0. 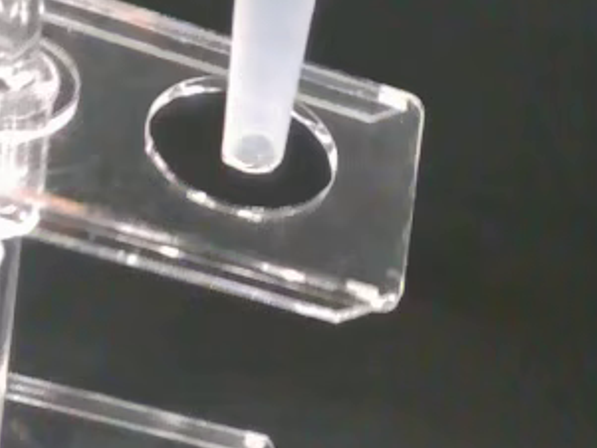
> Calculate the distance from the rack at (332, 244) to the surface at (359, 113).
0.046 meters.
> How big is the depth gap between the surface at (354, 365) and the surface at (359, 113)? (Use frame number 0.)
0.190 meters.
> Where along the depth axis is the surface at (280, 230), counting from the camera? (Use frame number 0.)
0.273 meters.
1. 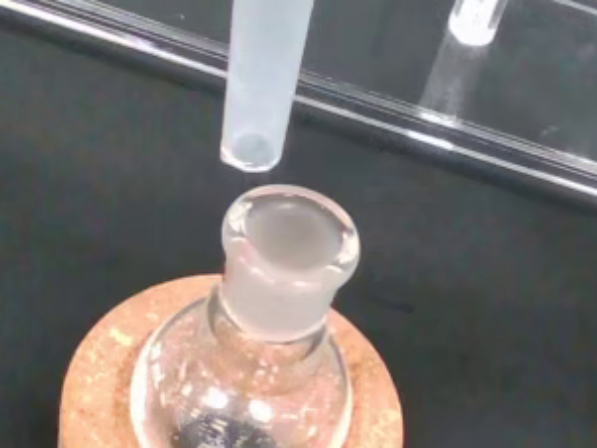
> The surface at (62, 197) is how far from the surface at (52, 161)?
0.013 meters.
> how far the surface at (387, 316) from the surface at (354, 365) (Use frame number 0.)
0.034 meters.
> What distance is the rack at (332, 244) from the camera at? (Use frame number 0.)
0.274 meters.
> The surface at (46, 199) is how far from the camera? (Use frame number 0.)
0.261 meters.
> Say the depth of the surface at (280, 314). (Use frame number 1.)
0.234 meters.
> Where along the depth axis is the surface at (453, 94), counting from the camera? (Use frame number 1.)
0.398 meters.
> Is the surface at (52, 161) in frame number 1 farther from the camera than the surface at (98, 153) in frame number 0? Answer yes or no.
Yes.
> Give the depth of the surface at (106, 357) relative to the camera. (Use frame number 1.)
0.277 meters.
